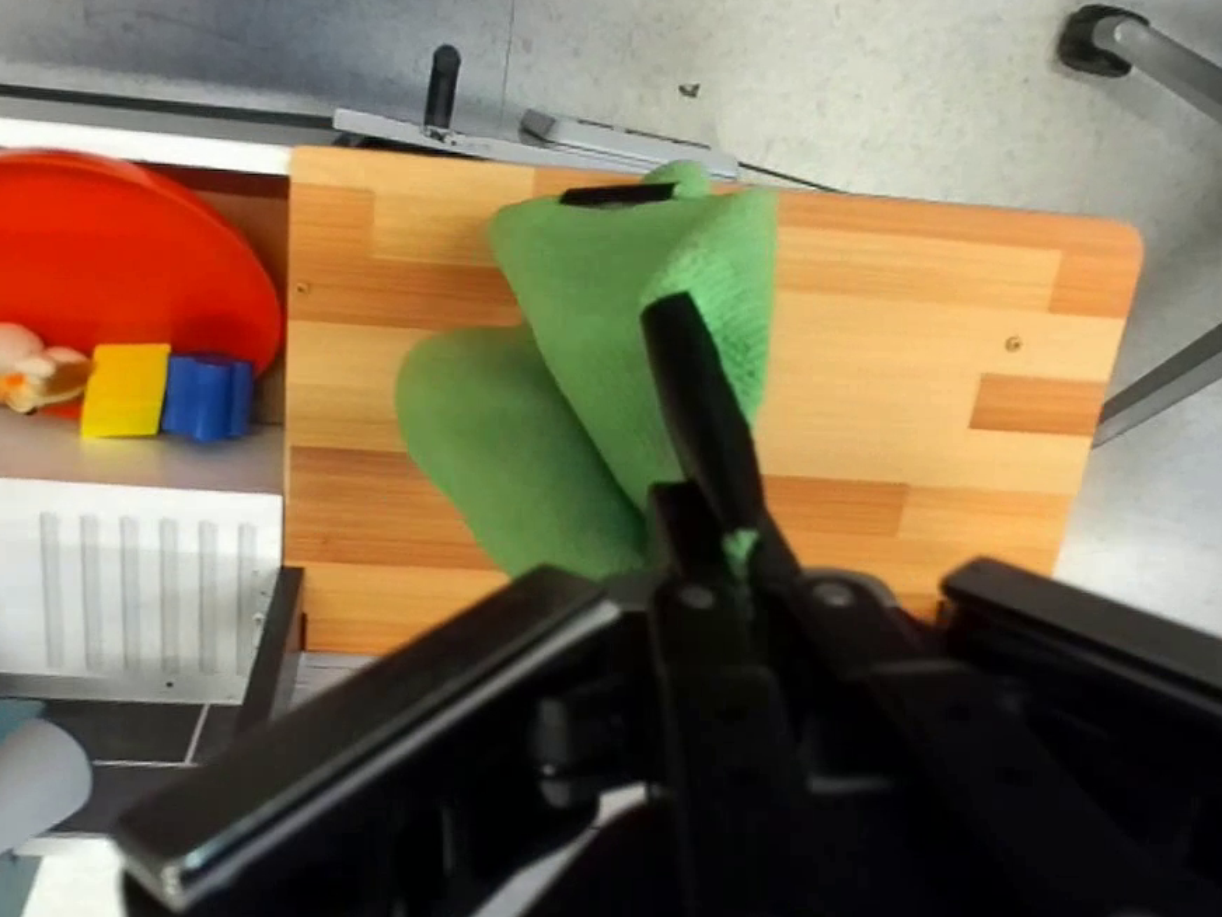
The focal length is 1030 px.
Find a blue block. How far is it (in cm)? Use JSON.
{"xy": [210, 379], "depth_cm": 52.9}
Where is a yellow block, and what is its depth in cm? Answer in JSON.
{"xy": [124, 396], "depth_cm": 53.8}
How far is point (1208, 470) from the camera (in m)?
1.232
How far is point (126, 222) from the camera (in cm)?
48.7
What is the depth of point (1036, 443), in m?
0.524
